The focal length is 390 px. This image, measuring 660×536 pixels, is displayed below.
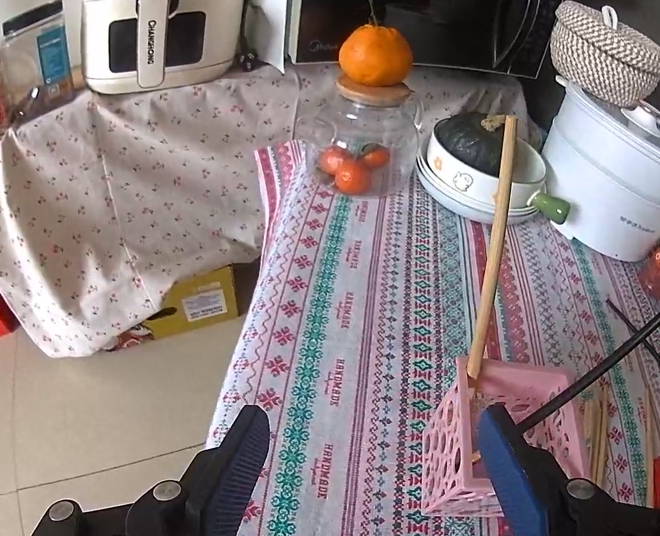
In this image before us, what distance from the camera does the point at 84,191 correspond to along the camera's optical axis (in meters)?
0.49

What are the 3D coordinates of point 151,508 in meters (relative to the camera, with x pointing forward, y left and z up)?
(0.065, 0.039, -0.048)

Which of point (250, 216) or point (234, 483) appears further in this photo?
point (250, 216)

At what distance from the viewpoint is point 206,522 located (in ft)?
0.21

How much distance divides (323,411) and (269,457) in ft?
0.18

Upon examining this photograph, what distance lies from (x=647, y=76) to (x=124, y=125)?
688 mm

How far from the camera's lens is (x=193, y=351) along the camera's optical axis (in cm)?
66.3

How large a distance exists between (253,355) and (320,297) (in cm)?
8.4

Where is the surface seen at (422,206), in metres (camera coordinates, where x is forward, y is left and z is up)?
(0.470, -0.111, 0.077)

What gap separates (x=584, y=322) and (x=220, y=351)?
0.57 meters

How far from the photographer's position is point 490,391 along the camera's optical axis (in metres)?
0.22

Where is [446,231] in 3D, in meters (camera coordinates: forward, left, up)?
(0.437, -0.132, 0.043)

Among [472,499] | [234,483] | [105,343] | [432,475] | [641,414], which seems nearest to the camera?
[234,483]

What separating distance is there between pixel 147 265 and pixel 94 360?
245 millimetres

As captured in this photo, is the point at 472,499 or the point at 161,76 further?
the point at 161,76

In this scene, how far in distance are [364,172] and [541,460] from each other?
42.1 cm

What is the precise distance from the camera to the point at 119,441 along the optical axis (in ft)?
1.74

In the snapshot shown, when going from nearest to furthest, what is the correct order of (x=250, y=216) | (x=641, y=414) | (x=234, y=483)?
(x=234, y=483) → (x=641, y=414) → (x=250, y=216)

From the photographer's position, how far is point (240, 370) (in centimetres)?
30.2

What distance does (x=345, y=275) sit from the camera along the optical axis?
14.89 inches

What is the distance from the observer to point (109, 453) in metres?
0.52

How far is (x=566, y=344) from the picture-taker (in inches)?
13.42

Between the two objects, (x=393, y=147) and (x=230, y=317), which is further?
(x=230, y=317)
